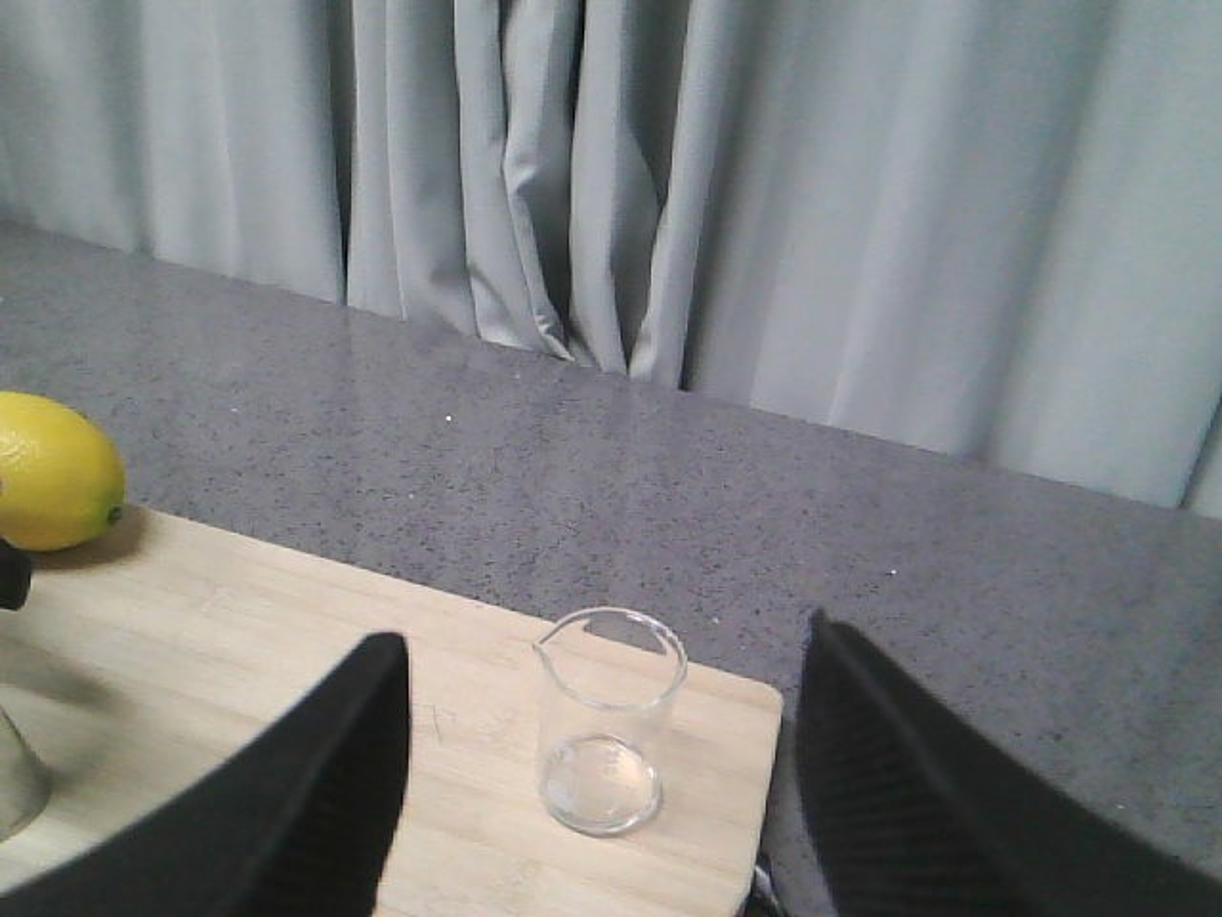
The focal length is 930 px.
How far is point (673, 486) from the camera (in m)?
0.57
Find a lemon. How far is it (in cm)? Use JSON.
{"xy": [62, 467], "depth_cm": 38.8}
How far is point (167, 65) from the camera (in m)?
0.76
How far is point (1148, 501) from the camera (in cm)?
62.5
